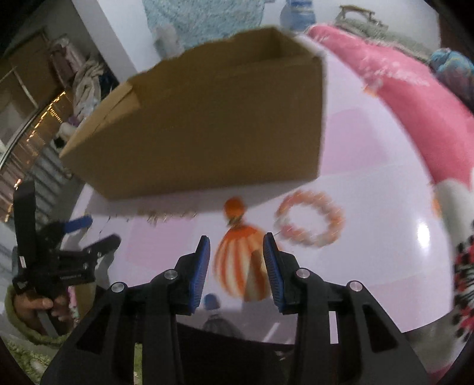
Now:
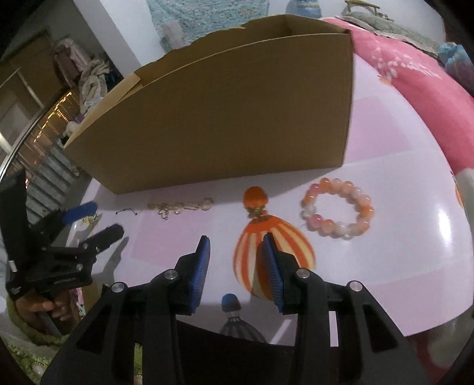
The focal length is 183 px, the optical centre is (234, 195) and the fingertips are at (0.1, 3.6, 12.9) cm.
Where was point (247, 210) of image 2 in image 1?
[227, 219]
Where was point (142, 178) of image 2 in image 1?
[133, 187]
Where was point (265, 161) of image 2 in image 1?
[244, 174]
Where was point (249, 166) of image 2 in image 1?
[229, 178]
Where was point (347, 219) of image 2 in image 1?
[319, 228]
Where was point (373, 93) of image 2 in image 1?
[356, 104]
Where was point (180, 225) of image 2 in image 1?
[167, 231]
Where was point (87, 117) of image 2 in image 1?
[82, 124]
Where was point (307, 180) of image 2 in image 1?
[283, 192]
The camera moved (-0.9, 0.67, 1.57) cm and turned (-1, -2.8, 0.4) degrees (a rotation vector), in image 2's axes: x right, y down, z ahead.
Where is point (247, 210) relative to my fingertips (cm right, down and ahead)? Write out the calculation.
In image 1: (227, 219)
Lens distortion: small
Without the rotation = (227, 219) rotated by (1, 2.8, -0.4) degrees = (236, 216)
Disparity in x = 236 - 247 = -11 px
Pixels from centre = 236 - 234 = 2 px
Depth = (focal length * move right - pixels from centre * move ahead) / disparity = (183 * (-0.9) - 2 * 1.57) / (-11) = (-164.7 - 3.14) / (-11) = -167.84 / (-11) = 15.3 cm
Right of the camera = (x - centre x) * depth / focal length = (247 - 234) * 15.3 / 183 = 1.1 cm
Down from the camera = (y - centre y) * depth / focal length = (210 - 195) * 15.3 / 183 = 1.3 cm
Offset = (right, down, depth) - fingertips = (1.1, 1.3, 15.3) - (0.1, 3.6, 12.9) = (1.0, -2.3, 2.4) cm
Between the fingers? no
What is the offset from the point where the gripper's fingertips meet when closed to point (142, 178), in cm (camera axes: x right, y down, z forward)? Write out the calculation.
In image 1: (133, 187)
Lens distortion: too large to triangulate
Depth by eye: about 18.8 cm
Right of the camera: about -10.5 cm
Down from the camera: about -1.9 cm
Offset = (right, down, depth) - fingertips = (-10.5, -1.9, 18.8) - (0.1, 3.6, 12.9) = (-10.6, -5.5, 5.9) cm
Between the fingers? no
